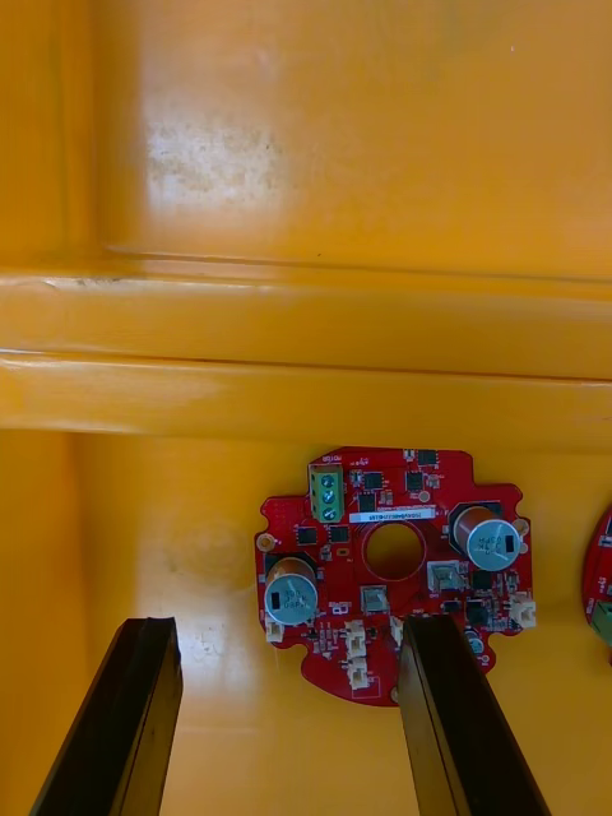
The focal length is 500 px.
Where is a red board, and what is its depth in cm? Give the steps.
Location: (334, 568)
Edge pixels: (256, 583), (532, 567)
Size in the image = √((532 − 256)² + (583 − 567)²) = 276 px
True size ≈ 9.2 cm
Distance = focal length × true size ÷ size in the image = 500 × 9.2 ÷ 276 = 16.7 cm
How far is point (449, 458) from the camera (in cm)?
16.4
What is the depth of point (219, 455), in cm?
16.7
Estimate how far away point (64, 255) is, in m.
0.135
